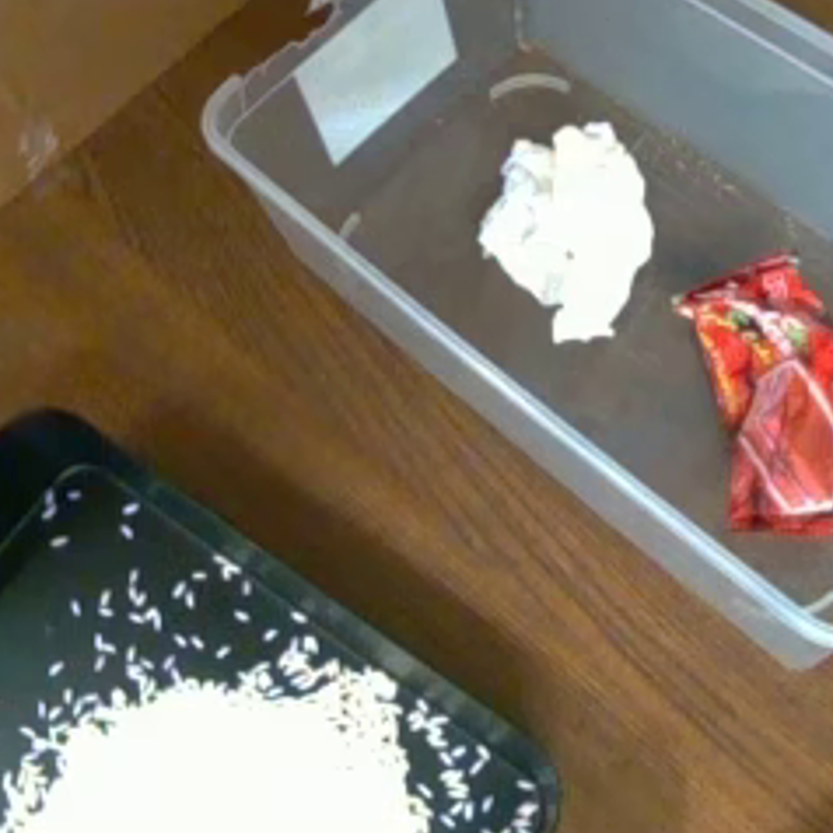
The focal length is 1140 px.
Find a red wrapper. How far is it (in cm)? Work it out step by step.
Pixel: (778, 351)
Opposite edges: (749, 267), (815, 532)
Apparent size = √((815 - 749)² + (532 - 267)²) = 273 px
Actual size ≈ 11.0 cm
Distance = focal length · actual size / apparent size = 1140 · 11.0 / 273 = 45.9 cm
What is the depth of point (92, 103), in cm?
56.0
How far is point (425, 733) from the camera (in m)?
0.418
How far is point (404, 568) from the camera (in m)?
0.455
